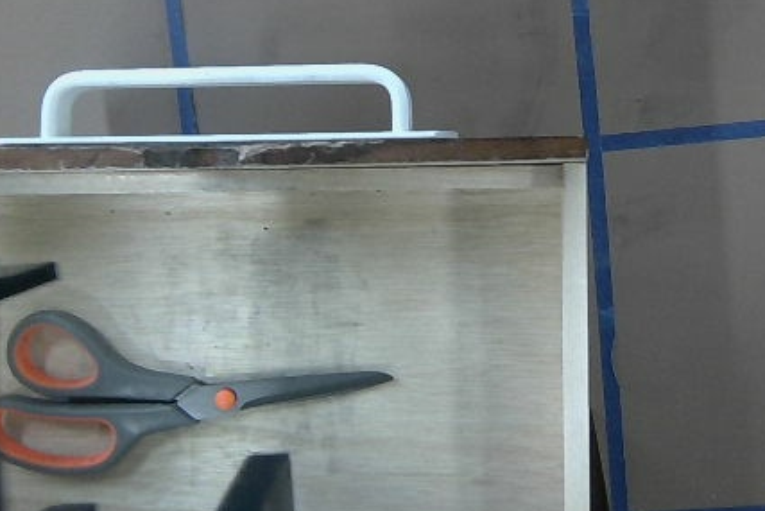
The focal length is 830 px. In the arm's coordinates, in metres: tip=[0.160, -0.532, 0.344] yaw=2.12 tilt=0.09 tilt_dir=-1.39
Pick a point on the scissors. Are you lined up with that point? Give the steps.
Scissors: at (113, 402)
Where the gripper would land: (547, 257)
Offset right in the image ~ -0.206 m
Offset up in the image ~ -0.066 m
Image right, in the arm's axes = (cos(yaw), sin(yaw)) = (cos(2.12), sin(2.12)) = (-0.522, 0.853)
Image up, in the arm's axes = (-sin(yaw), cos(yaw)) = (-0.853, -0.522)
Move = offset right * image right + offset up * image up = -0.206 * (-0.522, 0.853) + (-0.066) * (-0.853, -0.522) = (0.164, -0.141) m
Target = tip + move = (0.160, -0.532) + (0.164, -0.141) = (0.324, -0.673) m
Length of the move = sqrt(0.164**2 + (-0.141)**2) = 0.216 m
Lined up (within 0.02 m)? 0.216 >= 0.02, so no
